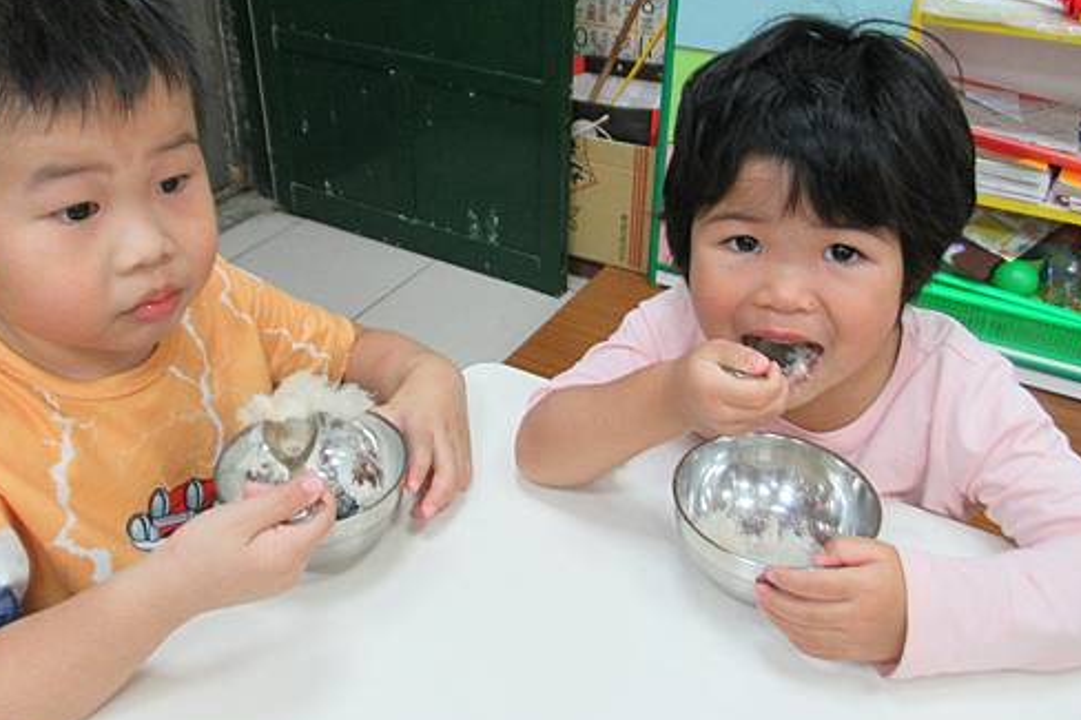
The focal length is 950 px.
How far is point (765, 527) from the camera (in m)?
0.736
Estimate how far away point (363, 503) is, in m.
0.679
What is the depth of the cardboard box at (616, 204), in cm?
246.5
